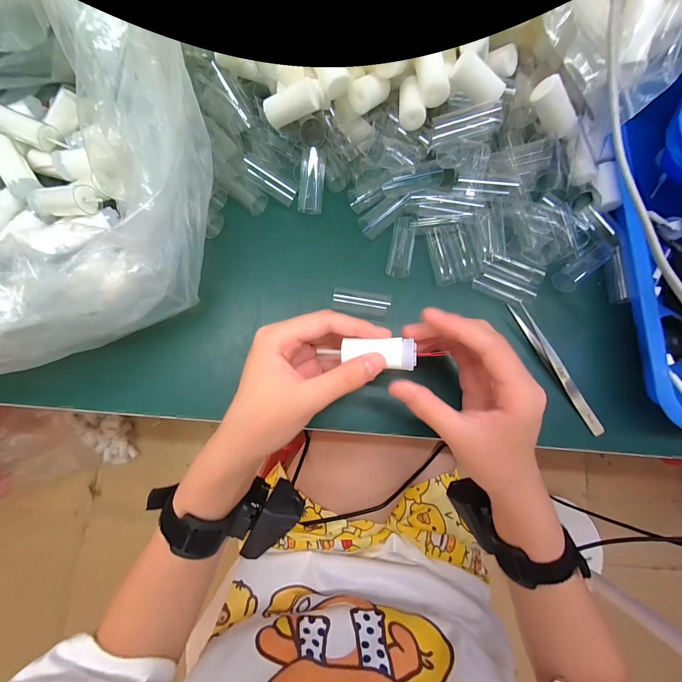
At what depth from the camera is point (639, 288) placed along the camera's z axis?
247 mm

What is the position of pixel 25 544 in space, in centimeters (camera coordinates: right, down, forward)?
(-93.2, 60.3, 89.9)

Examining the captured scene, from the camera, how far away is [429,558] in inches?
15.41

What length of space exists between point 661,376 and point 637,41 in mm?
239

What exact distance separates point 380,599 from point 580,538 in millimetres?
948

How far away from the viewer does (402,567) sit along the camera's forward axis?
14.63 inches

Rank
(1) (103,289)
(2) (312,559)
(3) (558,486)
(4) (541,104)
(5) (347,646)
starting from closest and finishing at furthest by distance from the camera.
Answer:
(1) (103,289) → (4) (541,104) → (5) (347,646) → (2) (312,559) → (3) (558,486)

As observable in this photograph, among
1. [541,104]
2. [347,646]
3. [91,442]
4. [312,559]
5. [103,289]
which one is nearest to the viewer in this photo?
[103,289]

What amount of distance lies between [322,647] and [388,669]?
56 millimetres

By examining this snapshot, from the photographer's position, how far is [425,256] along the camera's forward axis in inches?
10.68

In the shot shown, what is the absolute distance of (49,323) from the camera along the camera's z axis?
0.591 ft

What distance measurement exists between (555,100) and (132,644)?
1.662 feet

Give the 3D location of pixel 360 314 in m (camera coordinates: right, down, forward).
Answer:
(0.017, -0.024, 0.269)

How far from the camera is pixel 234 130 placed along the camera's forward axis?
0.272 meters

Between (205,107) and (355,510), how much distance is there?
453 mm

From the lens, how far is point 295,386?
18.6cm

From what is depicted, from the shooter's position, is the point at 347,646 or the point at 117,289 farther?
the point at 347,646

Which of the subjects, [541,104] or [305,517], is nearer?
[541,104]

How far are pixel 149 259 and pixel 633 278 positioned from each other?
37.0 cm

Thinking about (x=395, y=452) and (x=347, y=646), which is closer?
(x=347, y=646)

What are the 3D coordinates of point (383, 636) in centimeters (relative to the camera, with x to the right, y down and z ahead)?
(3.8, 26.1, 26.8)

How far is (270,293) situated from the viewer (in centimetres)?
26.3

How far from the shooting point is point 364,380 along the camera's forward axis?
18.6 centimetres
